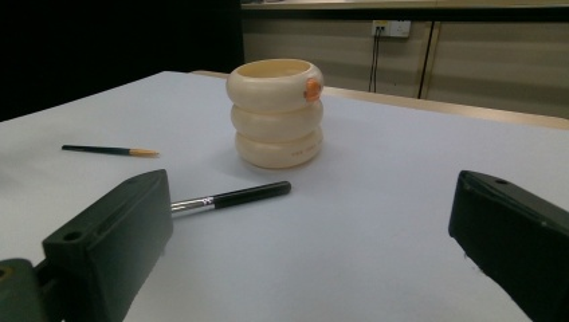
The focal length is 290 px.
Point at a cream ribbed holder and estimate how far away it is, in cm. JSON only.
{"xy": [273, 86], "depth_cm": 27.3}
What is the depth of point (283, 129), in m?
0.29
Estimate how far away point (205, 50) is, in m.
1.28
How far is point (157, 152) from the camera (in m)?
0.37
